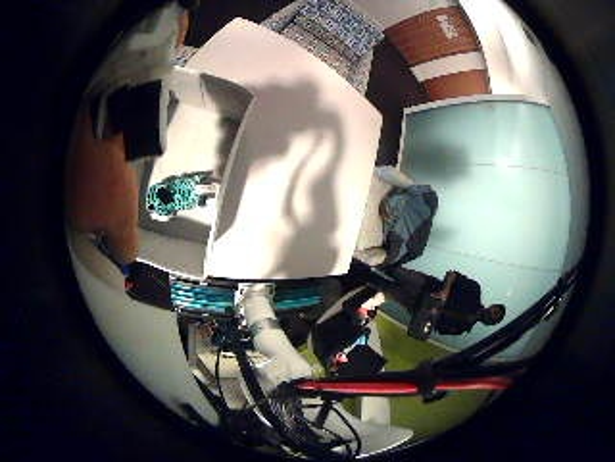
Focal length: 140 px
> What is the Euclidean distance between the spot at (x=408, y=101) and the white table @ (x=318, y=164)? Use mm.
3604 mm
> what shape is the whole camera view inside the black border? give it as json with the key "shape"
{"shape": "circle"}
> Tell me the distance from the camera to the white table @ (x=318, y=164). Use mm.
473 mm
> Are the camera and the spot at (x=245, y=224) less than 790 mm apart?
Yes
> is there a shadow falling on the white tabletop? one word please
yes
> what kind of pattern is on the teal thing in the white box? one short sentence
it has a mottled pattern of teal and black.
